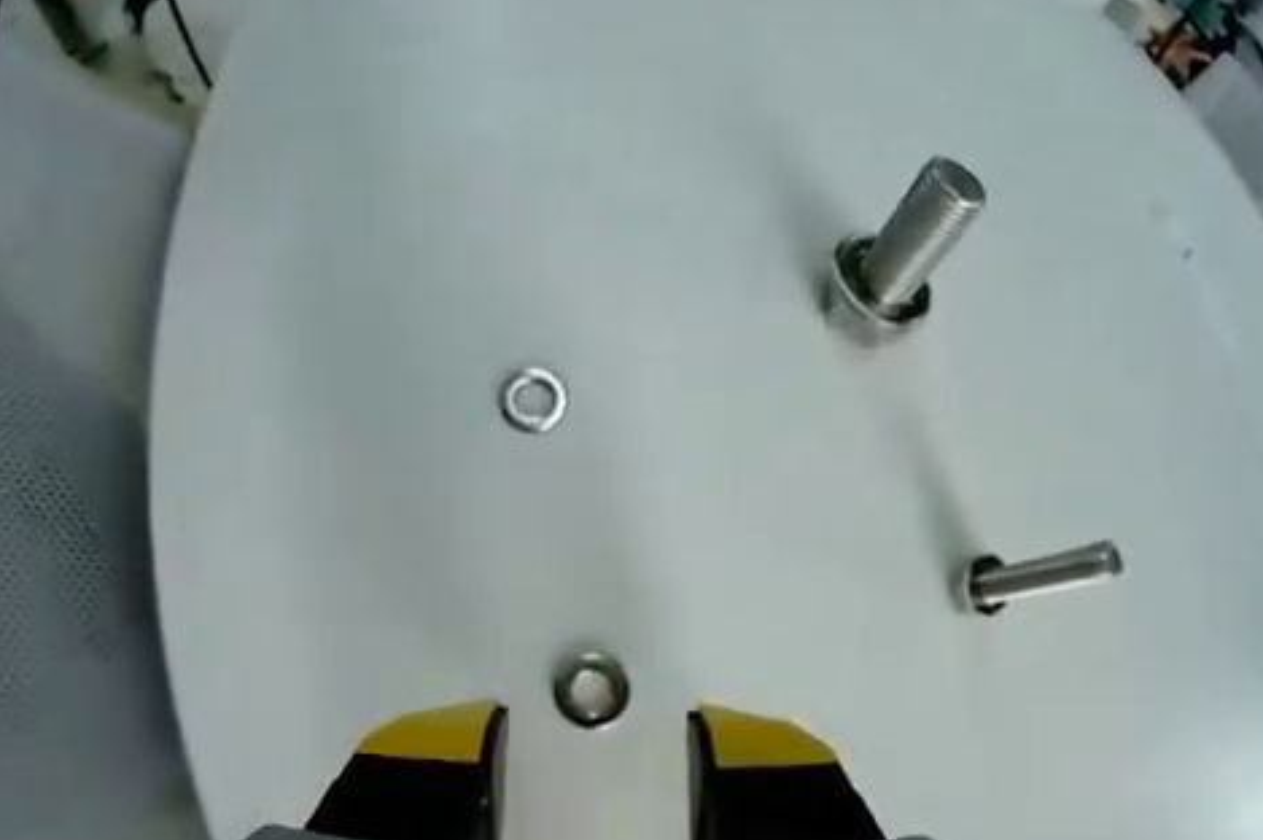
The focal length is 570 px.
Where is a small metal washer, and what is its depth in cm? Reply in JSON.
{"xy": [531, 383], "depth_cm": 15.7}
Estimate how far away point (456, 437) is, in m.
0.152
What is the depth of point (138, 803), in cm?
11.7
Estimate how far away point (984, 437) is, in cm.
15.1
